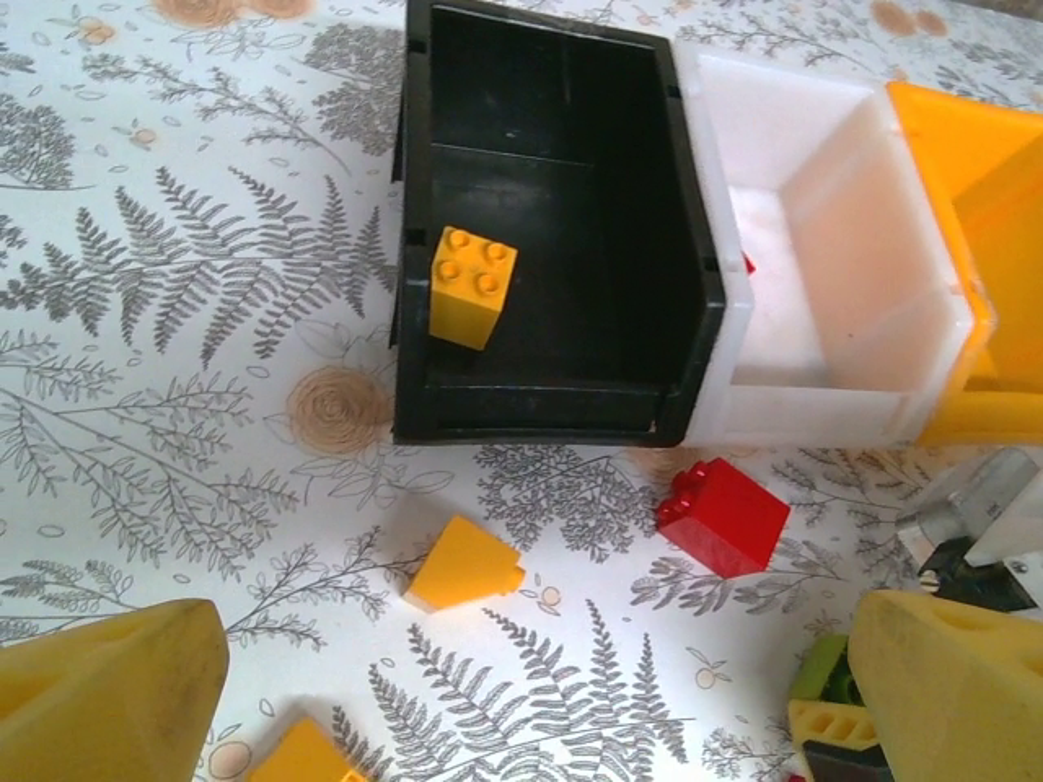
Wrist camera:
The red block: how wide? Somewhere near 51 mm.
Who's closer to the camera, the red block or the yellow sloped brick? The yellow sloped brick.
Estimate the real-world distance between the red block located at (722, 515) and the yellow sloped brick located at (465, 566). ~107 mm
